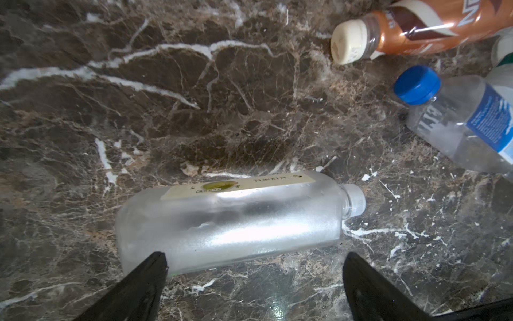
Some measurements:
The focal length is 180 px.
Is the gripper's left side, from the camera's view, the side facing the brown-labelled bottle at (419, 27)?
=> no
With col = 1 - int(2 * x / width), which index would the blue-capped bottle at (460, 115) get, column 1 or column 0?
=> column 0
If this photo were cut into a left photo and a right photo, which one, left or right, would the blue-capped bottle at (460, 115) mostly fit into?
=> right
